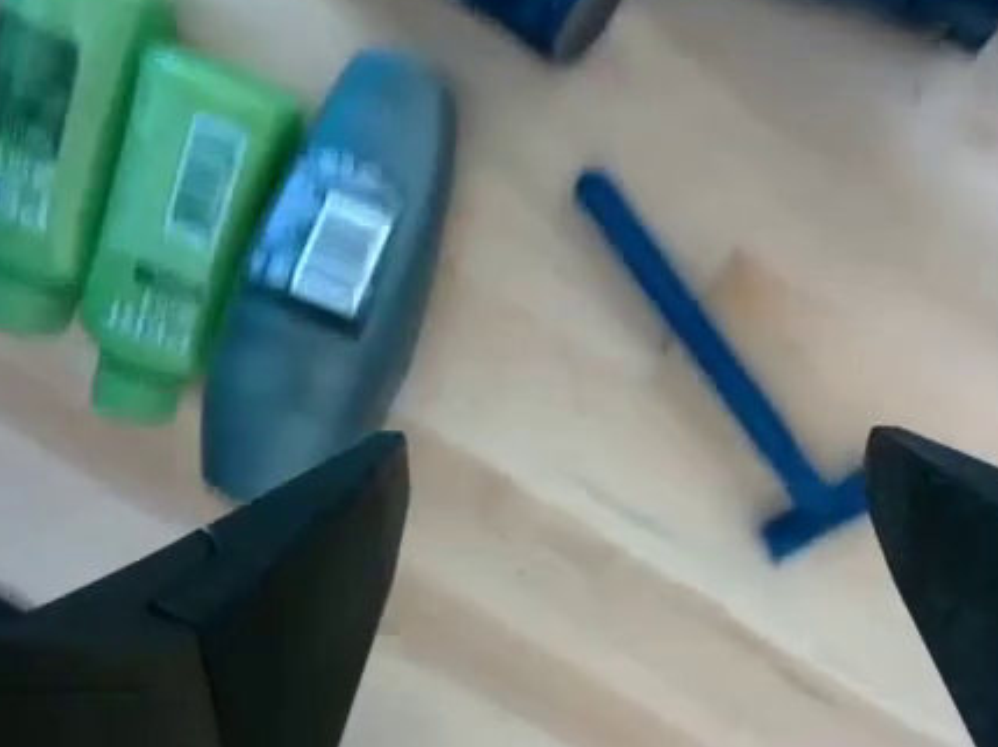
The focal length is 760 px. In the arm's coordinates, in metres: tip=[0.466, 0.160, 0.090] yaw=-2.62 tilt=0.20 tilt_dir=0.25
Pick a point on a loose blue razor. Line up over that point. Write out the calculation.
Loose blue razor: at (724, 371)
Going straight down, the gripper lands at: (691, 320)
Offset right in the image ≈ 0.009 m
Offset up in the image ≈ -0.013 m
Image right, in the arm's axes = (cos(yaw), sin(yaw)) = (cos(-2.62), sin(-2.62)) = (-0.867, -0.498)
Image up, in the arm's axes = (-sin(yaw), cos(yaw)) = (0.498, -0.867)
Move = offset right × image right + offset up × image up = 0.009 × (-0.867, -0.498) + (-0.013) × (0.498, -0.867) = (-0.014, 0.007) m
New position = tip + move = (0.466, 0.160) + (-0.014, 0.007) = (0.452, 0.167) m
Length of the move = √((-0.014)² + 0.007²) = 0.016 m
Lined up already (within 0.02 m)? 0.016 < 0.02, so yes
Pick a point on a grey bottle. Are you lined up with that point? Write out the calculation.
Grey bottle: at (315, 266)
Going straight down, the gripper lands at: (691, 320)
Offset right in the image ≈ -0.086 m
Offset up in the image ≈ 0.015 m
Image right, in the arm's axes = (cos(yaw), sin(yaw)) = (cos(-2.62), sin(-2.62)) = (-0.867, -0.498)
Image up, in the arm's axes = (-sin(yaw), cos(yaw)) = (0.498, -0.867)
Move = offset right × image right + offset up × image up = -0.086 × (-0.867, -0.498) + 0.015 × (0.498, -0.867) = (0.082, 0.030) m
New position = tip + move = (0.466, 0.160) + (0.082, 0.030) = (0.548, 0.190) m
Length of the move = √(0.082² + 0.030²) = 0.087 m
Lined up (within 0.02 m)? 0.087 ≥ 0.02, so no
